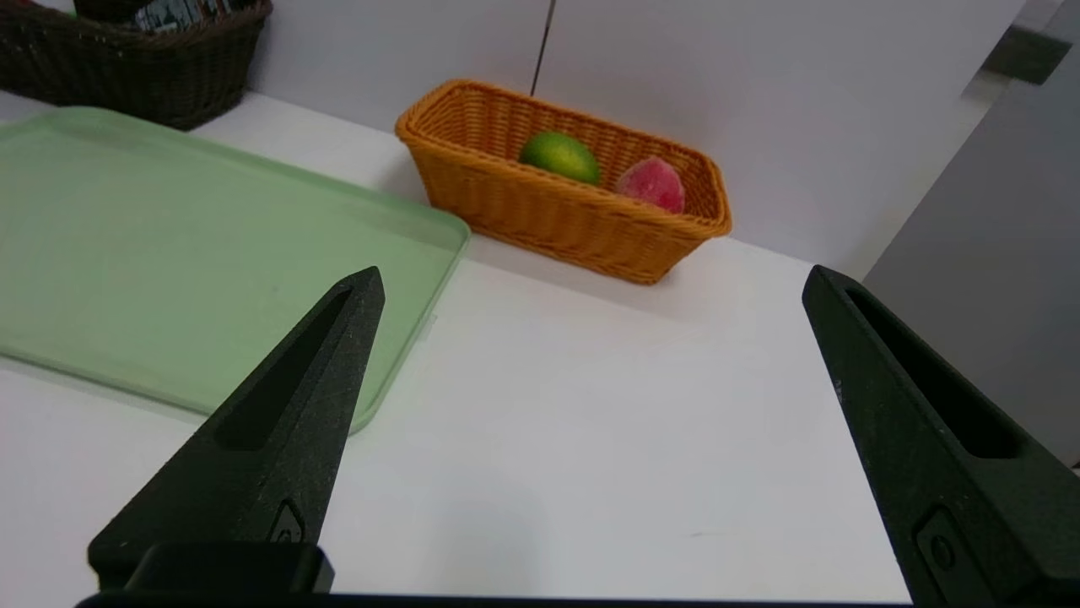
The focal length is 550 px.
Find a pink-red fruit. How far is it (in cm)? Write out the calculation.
Pixel: (650, 184)
Edges: (627, 171), (685, 193)
Apparent size = √((685 - 627)² + (193 - 171)²) = 62 px
Actual size ≈ 5.9 cm
Distance = focal length × actual size / apparent size = 550 × 5.9 / 62 = 52.3 cm
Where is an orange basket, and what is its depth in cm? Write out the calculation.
Pixel: (558, 219)
Edges: (395, 131), (724, 235)
Apparent size = √((724 - 395)² + (235 - 131)²) = 345 px
Actual size ≈ 27.4 cm
Distance = focal length × actual size / apparent size = 550 × 27.4 / 345 = 43.7 cm
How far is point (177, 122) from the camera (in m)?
0.51
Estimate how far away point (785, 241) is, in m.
0.64
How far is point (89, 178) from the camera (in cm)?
42.5
